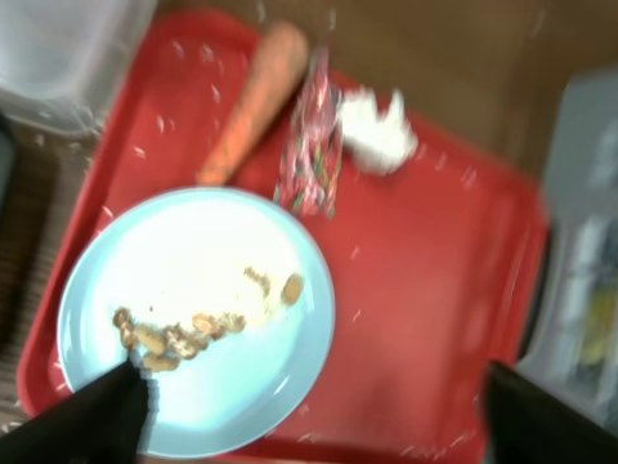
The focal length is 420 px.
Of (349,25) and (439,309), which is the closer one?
(349,25)

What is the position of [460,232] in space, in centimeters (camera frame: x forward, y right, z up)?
(39.7, 14.5, -0.1)

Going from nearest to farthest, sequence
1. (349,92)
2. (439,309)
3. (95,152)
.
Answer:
(95,152)
(349,92)
(439,309)

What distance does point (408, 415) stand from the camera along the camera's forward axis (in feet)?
1.247

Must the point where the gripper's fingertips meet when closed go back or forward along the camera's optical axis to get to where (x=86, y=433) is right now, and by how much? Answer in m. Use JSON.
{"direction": "back", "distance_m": 0.025}

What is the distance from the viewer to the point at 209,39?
0.299 m

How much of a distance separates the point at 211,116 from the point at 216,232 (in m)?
0.084

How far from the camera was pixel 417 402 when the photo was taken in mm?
384

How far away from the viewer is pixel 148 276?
0.282 meters

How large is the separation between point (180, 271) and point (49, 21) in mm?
178

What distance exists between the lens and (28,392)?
0.834 feet

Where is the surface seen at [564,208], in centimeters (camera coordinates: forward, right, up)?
(41.2, 25.7, 2.4)

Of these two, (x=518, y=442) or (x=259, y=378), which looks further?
(x=259, y=378)

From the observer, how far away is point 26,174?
0.260m

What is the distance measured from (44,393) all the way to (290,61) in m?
0.265

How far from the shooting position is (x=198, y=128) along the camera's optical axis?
29.9cm

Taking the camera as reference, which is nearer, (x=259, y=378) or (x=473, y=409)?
(x=259, y=378)

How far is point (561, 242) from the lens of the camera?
40.5cm

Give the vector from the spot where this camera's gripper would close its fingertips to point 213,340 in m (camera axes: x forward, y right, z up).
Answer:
(0.206, -0.069, -0.044)

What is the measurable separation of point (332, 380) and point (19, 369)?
22.0 centimetres

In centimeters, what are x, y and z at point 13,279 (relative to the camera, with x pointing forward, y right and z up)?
(25.8, -18.2, -2.9)

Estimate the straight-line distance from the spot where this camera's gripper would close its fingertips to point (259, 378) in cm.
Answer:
23.9

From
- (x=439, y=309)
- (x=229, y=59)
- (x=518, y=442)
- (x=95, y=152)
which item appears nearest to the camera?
(x=518, y=442)

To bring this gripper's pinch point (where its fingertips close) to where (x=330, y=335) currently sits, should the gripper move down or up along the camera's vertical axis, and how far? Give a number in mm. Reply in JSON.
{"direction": "down", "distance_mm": 47}

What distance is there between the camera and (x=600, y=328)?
0.360m

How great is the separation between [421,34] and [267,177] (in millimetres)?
201

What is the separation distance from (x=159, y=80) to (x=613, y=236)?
40.2 cm
